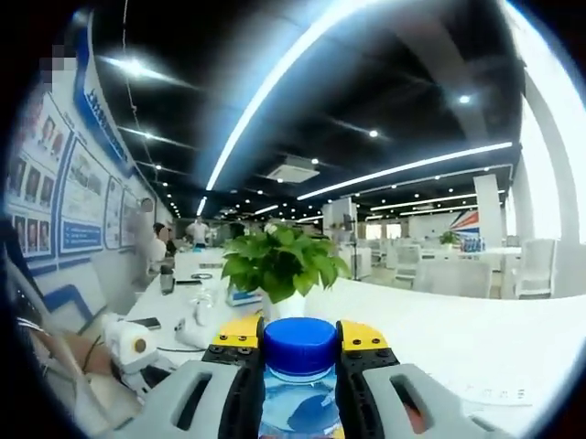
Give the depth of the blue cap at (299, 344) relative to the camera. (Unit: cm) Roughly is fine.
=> ~8 centimetres
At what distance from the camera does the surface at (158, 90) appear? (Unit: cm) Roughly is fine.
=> ~152 centimetres
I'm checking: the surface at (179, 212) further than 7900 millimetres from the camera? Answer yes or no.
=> no
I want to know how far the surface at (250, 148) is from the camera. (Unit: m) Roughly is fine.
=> ~3.18 metres
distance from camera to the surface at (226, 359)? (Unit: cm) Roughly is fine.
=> ~6 centimetres
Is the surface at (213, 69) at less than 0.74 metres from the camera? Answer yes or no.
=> no
